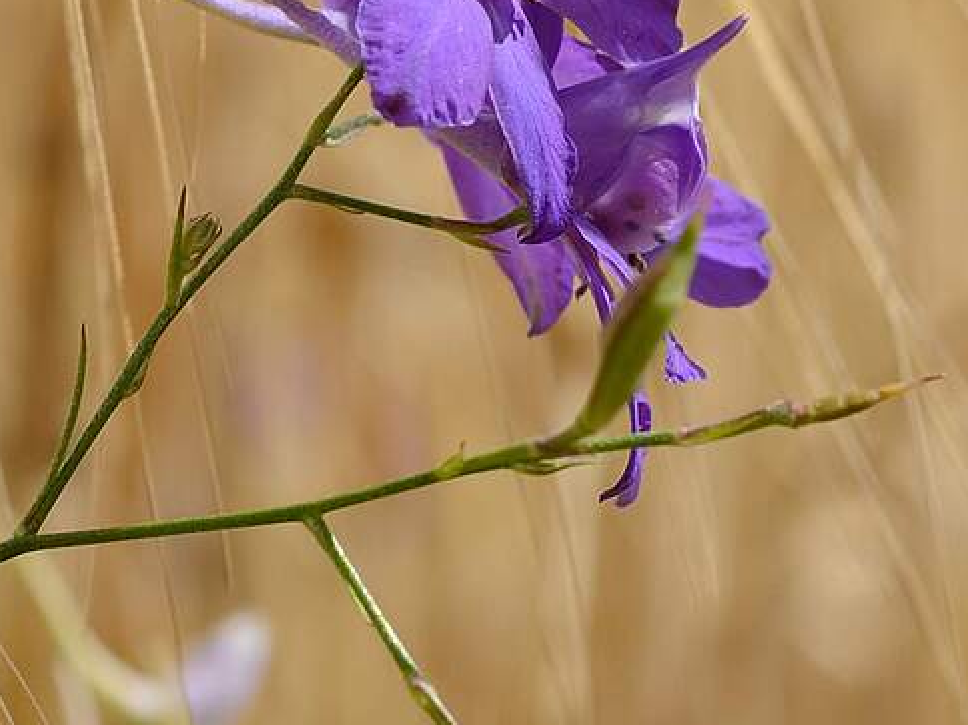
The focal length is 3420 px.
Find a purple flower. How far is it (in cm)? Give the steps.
Pixel: (622, 201)
Endpoints: (608, 55), (632, 501)
Size in the image = sqrt((632 - 608)^2 + (501 - 55)^2) = 447 px
True size ≈ 2.6 cm
Distance = focal length * true size / size in the image = 3420 * 2.6 / 447 = 19.9 cm
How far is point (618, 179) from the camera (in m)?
0.200
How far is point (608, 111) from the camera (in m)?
0.200
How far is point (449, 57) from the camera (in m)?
0.188
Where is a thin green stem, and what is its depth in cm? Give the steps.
Pixel: (177, 305)
Endpoints: (17, 531), (357, 67)
Size in the image = sqrt((357 - 17)^2 + (531 - 67)^2) = 575 px
True size ≈ 3.3 cm
Distance = focal length * true size / size in the image = 3420 * 3.3 / 575 = 19.6 cm
